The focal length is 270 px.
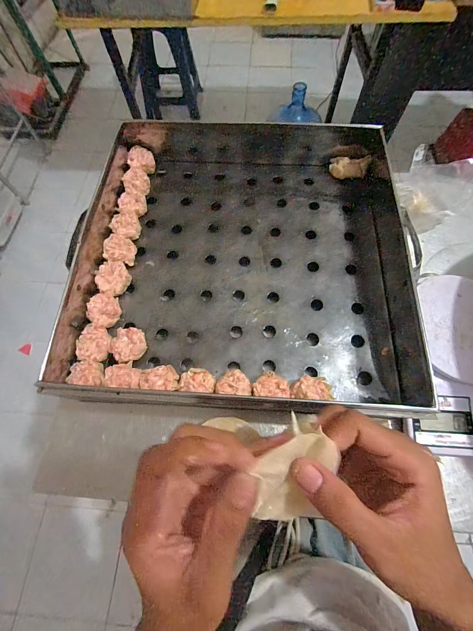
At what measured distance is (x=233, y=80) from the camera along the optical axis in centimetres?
204.5

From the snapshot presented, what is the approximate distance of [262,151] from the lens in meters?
0.449

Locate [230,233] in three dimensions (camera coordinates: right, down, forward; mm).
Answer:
(-10, -122, 402)

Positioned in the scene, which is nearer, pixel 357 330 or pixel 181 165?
pixel 357 330

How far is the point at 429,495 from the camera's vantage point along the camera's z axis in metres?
0.163

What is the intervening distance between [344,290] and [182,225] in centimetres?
25.6

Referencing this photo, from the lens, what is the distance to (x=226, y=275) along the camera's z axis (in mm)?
379

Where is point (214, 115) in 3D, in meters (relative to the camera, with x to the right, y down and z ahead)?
(-0.142, -1.271, 1.708)

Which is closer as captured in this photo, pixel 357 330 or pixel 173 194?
pixel 357 330

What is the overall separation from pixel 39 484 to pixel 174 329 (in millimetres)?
225

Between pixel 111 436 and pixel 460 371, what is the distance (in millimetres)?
420

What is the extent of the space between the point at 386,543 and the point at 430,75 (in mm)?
1353

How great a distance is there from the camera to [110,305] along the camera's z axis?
1.107ft

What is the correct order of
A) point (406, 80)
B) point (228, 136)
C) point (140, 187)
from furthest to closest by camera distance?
1. point (406, 80)
2. point (228, 136)
3. point (140, 187)

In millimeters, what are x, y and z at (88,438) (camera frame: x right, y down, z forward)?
(-179, 148, 324)

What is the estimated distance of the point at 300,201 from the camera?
0.415 metres

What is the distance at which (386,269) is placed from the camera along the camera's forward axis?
14.51 inches

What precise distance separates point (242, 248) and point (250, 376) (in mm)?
185

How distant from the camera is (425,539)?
157mm

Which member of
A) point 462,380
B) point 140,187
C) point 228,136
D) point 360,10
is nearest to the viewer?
point 462,380

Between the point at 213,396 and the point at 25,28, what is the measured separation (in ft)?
8.302

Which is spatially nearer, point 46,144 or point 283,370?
point 283,370

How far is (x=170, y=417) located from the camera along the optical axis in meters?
0.328
